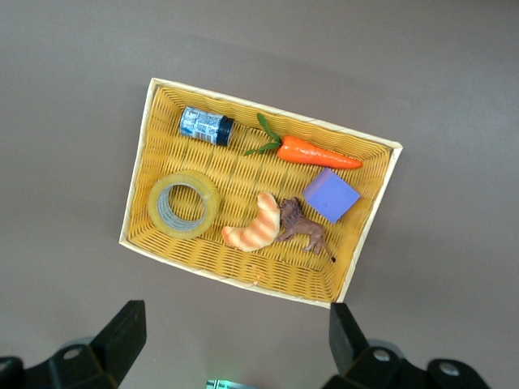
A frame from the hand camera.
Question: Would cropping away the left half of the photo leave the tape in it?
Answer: no

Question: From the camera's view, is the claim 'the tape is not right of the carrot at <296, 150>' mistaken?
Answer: no

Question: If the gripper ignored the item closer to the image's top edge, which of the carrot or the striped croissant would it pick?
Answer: the striped croissant

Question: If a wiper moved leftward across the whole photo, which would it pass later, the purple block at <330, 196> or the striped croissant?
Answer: the striped croissant

